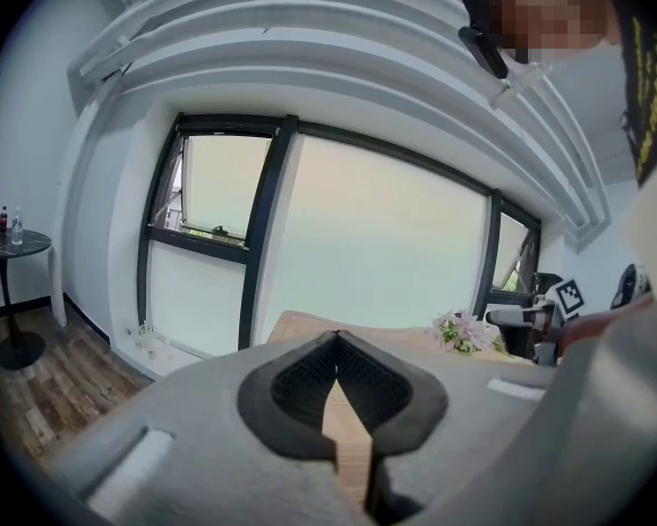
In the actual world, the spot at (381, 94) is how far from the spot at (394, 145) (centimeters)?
Close to 35.7 centimetres.
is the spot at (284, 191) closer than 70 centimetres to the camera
Nope
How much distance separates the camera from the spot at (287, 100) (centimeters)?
Approximately 69.8 centimetres.
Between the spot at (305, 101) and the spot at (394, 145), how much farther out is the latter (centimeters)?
I'd say 22.8 centimetres.
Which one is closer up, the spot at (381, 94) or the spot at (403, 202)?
The spot at (381, 94) is nearer.
